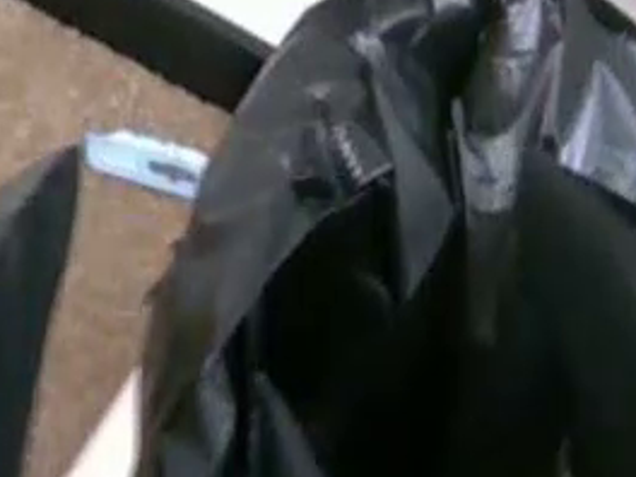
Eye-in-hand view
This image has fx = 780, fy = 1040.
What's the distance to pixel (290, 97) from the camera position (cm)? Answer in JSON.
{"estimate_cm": 18.3}

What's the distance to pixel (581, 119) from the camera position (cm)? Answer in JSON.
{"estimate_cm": 23.0}

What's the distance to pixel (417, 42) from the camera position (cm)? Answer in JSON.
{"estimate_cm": 20.3}

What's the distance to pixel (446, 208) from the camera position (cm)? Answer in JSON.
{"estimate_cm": 19.9}

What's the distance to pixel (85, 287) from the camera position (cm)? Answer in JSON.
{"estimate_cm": 41.8}

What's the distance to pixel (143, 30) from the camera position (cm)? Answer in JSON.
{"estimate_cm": 46.9}

